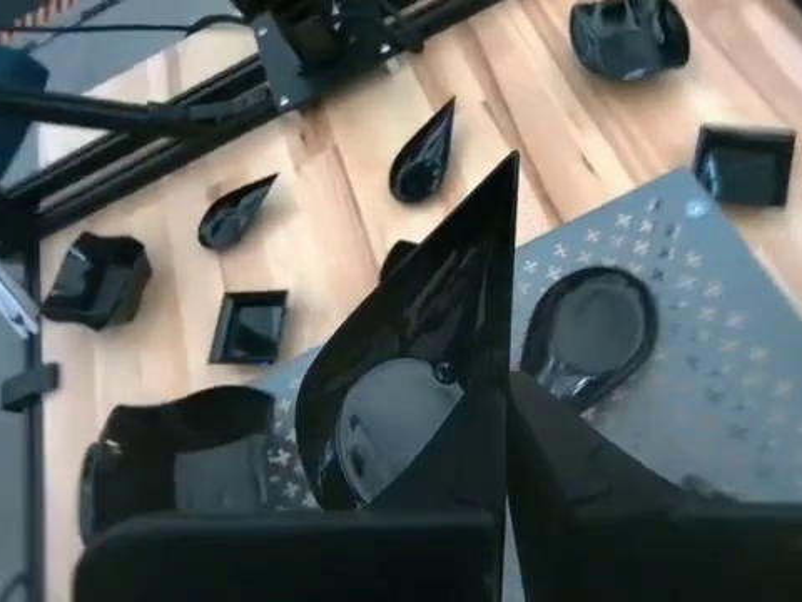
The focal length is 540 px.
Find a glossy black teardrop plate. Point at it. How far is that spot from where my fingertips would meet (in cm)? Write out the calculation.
Where the fingertips would meet: at (502, 398), depth ≈ 10.9 cm
Glossy black teardrop plate: at (593, 323), depth ≈ 22.0 cm
Forward = object depth − fingertip depth = 22.0 − 10.9 = 11.1 cm
Right of the fingertips ≈ 4.8 cm
Down from the fingertips ≈ -1.1 cm
Total distance = √(forward² + right² + down²) = √(11.1² + 4.8² + (-1.1)²) = 12.1 cm
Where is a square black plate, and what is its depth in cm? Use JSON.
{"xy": [742, 164], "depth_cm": 38.0}
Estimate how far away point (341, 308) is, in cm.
43.4
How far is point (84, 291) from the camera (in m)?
0.478
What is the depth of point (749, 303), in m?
0.219
